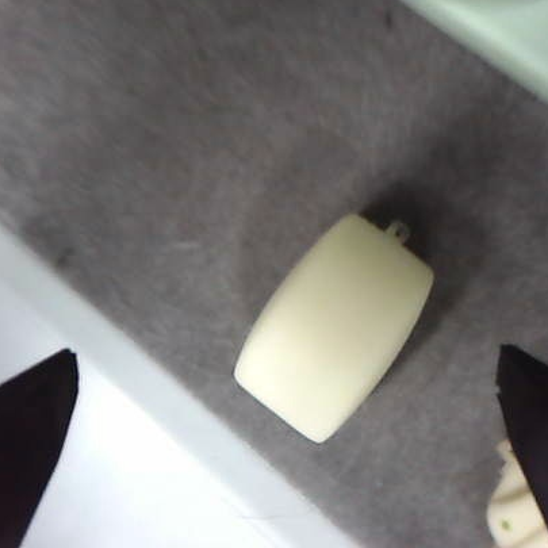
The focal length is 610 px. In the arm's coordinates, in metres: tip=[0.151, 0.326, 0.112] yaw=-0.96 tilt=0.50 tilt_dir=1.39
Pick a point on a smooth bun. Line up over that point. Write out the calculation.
Smooth bun: at (336, 325)
Spot straight below the gripper: (342, 331)
Error right in the picture ≈ -0.002 m
Error up in the picture ≈ 0.001 m
Picture right, in the arm's axes = (cos(yaw), sin(yaw)) = (cos(-0.96), sin(-0.96)) = (0.574, -0.819)
Picture up, in the arm's axes = (-sin(yaw), cos(yaw)) = (0.819, 0.574)
Move = error right × picture right + error up × picture up = -0.002 × (0.574, -0.819) + 0.001 × (0.819, 0.574) = (0.000, 0.002) m
Goal = tip + move = (0.151, 0.326) + (0.000, 0.002) = (0.151, 0.328) m
Distance to move = √(0.000² + 0.002²) = 0.002 m
Already lined up (within 0.02 m)? 0.002 < 0.02, so yes
